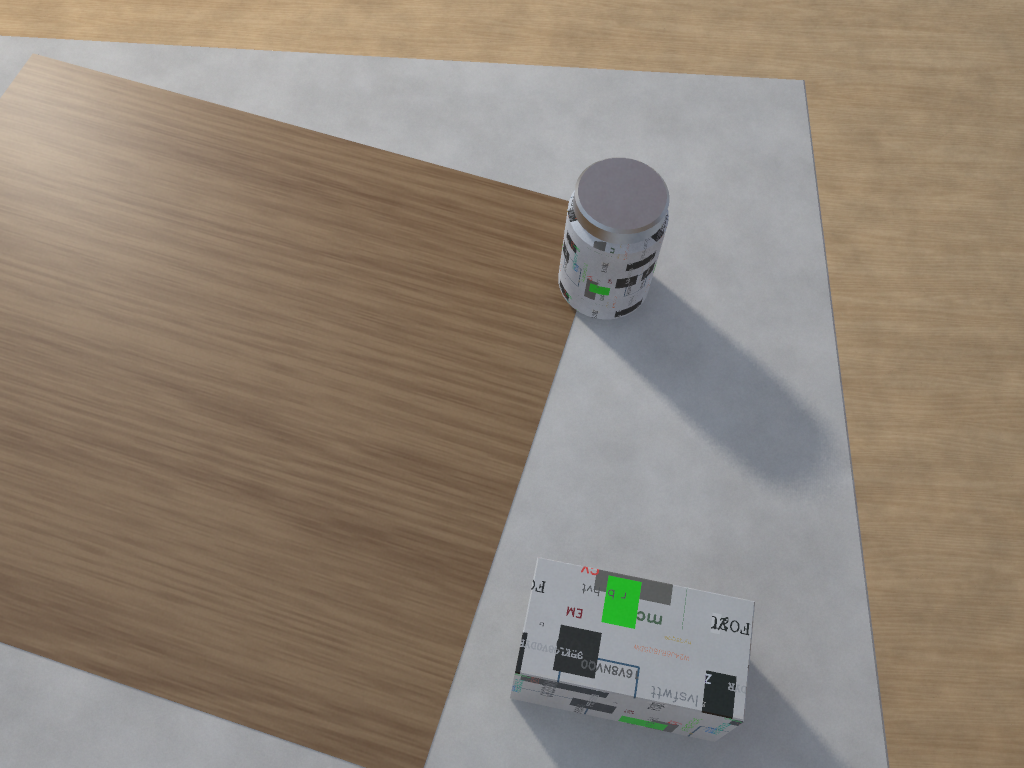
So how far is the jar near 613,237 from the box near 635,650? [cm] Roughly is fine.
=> 25
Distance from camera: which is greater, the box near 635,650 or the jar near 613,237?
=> jar
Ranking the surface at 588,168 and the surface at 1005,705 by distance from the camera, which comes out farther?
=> surface at 1005,705
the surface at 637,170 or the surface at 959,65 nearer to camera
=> surface at 637,170
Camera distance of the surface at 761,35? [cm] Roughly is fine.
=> 180
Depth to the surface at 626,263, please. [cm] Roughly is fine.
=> 66
